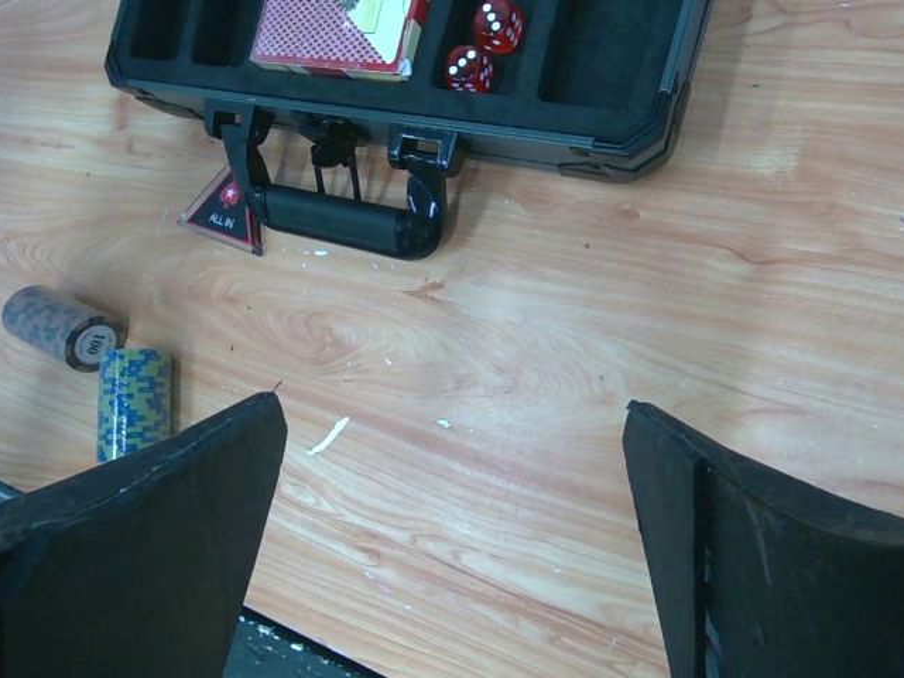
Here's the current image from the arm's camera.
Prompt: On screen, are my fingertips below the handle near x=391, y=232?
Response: yes

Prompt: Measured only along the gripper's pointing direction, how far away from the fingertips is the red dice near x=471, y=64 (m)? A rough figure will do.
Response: 0.19 m

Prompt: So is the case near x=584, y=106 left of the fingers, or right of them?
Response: right

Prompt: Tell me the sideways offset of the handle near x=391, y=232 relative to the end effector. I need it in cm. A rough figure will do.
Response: left by 4 cm

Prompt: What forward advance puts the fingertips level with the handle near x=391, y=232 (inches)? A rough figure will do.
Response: 6 in

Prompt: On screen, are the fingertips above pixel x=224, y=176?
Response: no

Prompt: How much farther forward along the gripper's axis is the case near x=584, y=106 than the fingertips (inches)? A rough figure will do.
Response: 7 in

